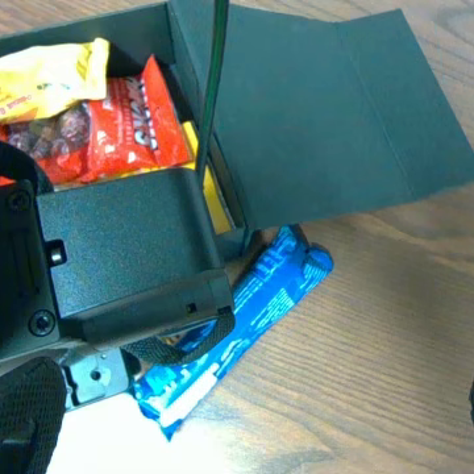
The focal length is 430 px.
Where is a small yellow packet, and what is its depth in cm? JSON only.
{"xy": [26, 86], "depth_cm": 31.5}
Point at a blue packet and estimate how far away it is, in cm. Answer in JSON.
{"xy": [294, 265], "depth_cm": 32.2}
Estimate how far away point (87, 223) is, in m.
0.130
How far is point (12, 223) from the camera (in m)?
0.128
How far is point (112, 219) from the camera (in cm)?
13.2
